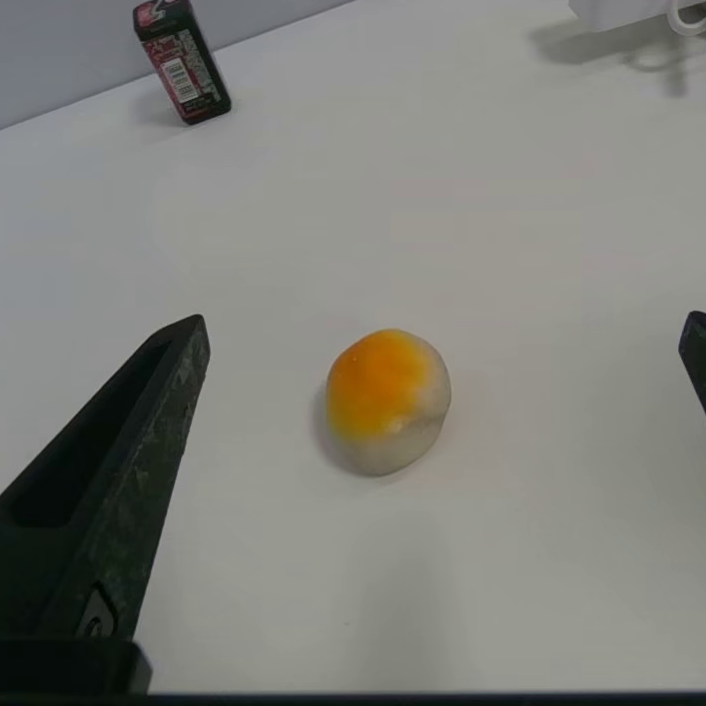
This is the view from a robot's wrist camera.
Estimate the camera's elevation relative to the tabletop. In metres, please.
0.261

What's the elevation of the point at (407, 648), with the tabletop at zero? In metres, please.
0.000

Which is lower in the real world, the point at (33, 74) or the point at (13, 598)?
point at (33, 74)

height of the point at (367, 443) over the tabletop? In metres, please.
0.027

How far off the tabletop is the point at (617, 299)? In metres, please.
0.000

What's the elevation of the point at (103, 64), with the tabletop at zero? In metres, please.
0.021

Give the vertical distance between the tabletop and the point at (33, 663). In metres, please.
0.208

